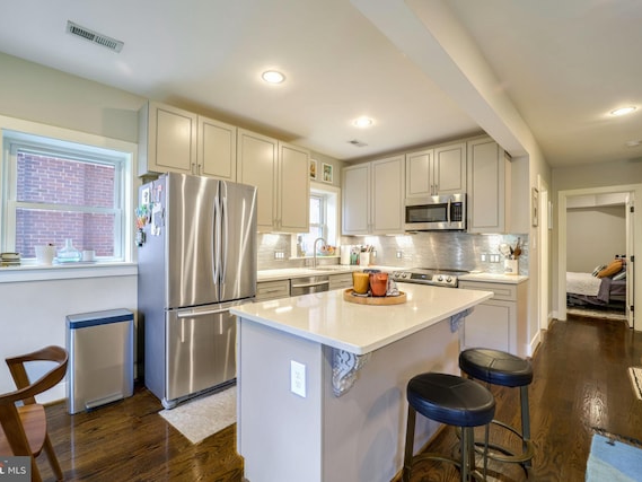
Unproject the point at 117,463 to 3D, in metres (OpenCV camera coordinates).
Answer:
(-1.17, 1.28, 1.79)

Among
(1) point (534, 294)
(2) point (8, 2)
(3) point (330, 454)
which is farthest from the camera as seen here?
(1) point (534, 294)

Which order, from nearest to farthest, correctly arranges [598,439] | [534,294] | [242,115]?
[598,439], [242,115], [534,294]

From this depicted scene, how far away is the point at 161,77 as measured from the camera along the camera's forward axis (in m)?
2.52

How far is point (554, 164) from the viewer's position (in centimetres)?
533

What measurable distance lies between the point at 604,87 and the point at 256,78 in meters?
2.88

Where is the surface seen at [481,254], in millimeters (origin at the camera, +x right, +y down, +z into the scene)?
(2070, 176, 4162)

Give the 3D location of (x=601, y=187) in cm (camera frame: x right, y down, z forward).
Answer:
(441, -83, 509)

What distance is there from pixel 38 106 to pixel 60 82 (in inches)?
10.1

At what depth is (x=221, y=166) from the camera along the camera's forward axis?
3150 millimetres

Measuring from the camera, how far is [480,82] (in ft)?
7.10

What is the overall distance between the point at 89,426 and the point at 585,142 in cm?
593

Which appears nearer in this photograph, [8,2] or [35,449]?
[35,449]

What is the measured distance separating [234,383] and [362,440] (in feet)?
5.62

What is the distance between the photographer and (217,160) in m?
3.11

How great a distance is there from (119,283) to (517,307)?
3.89 meters

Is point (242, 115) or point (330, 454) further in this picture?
point (242, 115)

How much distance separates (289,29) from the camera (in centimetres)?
197

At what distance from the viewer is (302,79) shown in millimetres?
2564

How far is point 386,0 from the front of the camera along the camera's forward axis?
132 centimetres

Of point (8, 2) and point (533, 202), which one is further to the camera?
point (533, 202)

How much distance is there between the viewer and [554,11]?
71.8 inches

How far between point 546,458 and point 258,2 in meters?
3.14
